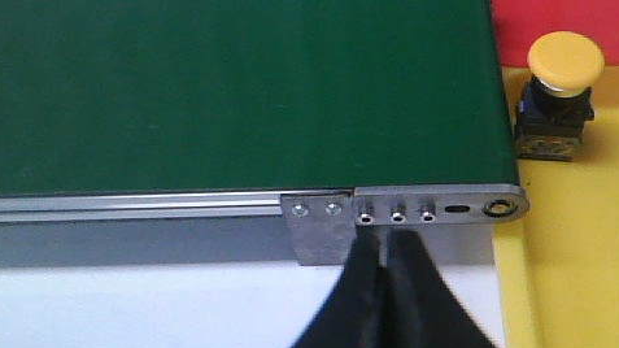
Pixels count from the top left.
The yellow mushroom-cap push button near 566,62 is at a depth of 32.4 centimetres.
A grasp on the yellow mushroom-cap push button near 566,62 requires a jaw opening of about 3.7 centimetres.
